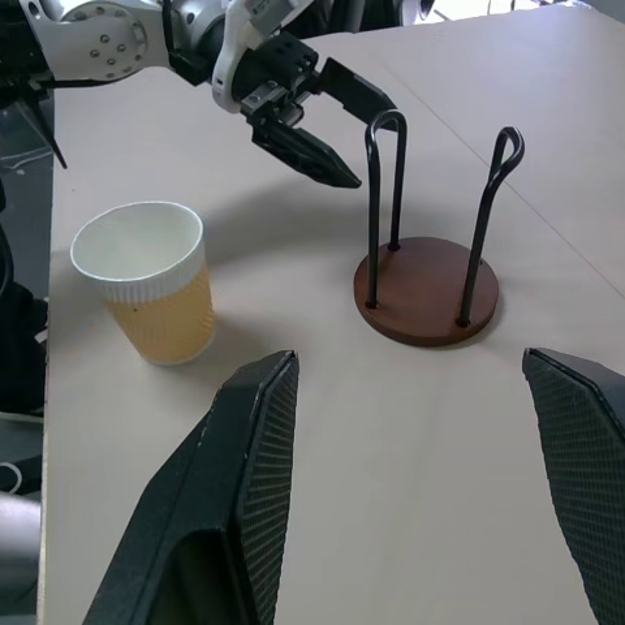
To centre the cup by trimming the frame, which side should I trim, right or left? Right
In a horizontally flipped, selfie-style version of this photo, is the cup on the left or right? Right
